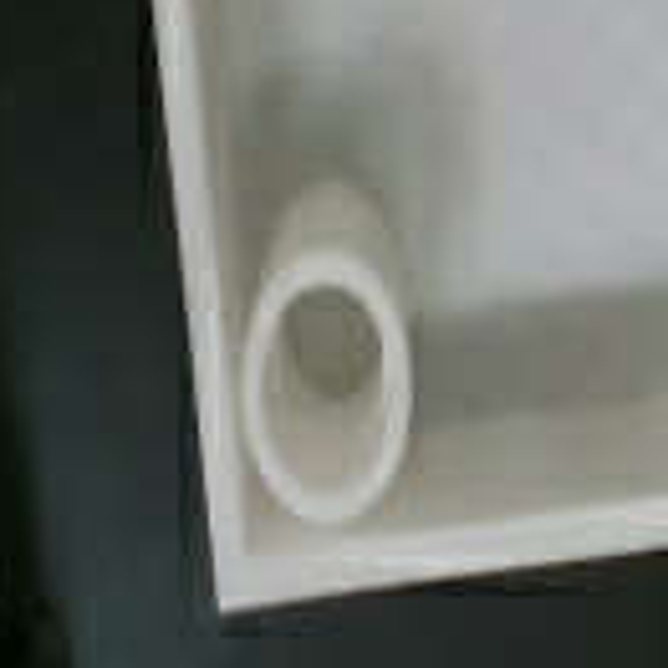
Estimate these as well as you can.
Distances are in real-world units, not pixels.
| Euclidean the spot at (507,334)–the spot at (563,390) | 1.5 centimeters. |
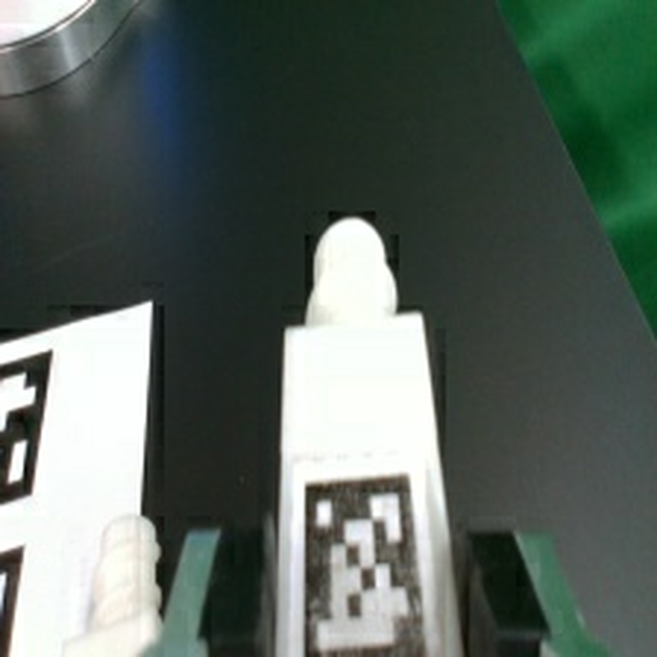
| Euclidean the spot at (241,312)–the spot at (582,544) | 17.0 centimeters. |
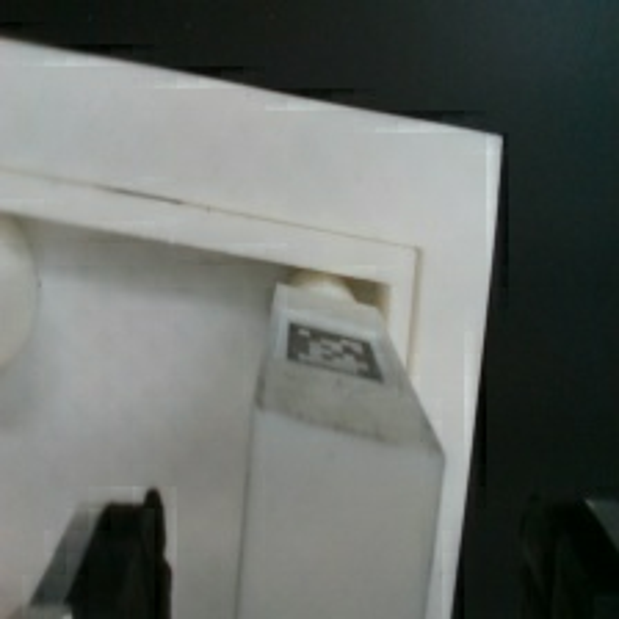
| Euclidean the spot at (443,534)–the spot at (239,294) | 8.3 centimeters. |
